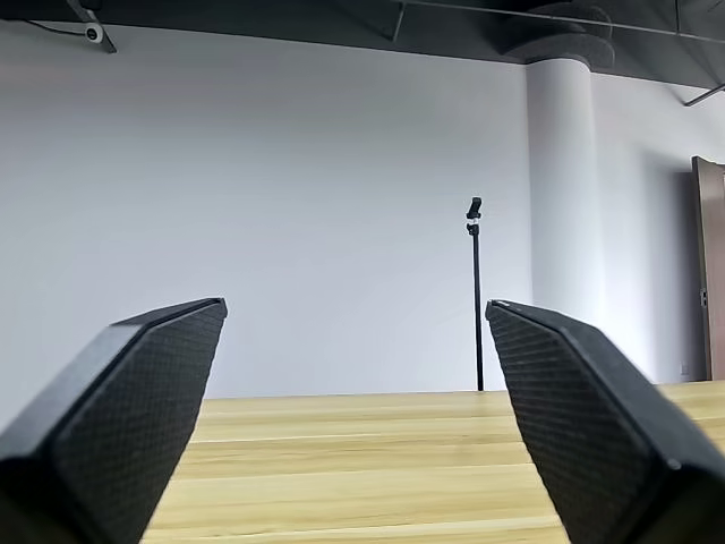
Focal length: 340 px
Is the spot at (621, 515) at a shallower depth than the spot at (186, 416)? True or false?
=> true
Is the spot at (566, 461) at a shallower depth than the spot at (218, 312)? True or false?
=> true
Is the spot at (69, 485) at a shallower depth than the spot at (561, 410)? True or false?
=> true
